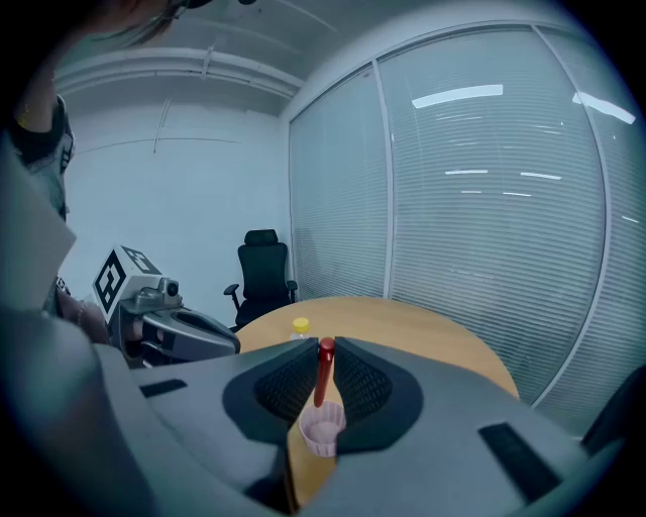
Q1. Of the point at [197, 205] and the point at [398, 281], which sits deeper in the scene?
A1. The point at [197, 205]

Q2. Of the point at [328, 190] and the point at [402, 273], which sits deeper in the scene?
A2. The point at [328, 190]

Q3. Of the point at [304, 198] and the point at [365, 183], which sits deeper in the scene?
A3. The point at [304, 198]

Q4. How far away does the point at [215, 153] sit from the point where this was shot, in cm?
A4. 125.8 cm

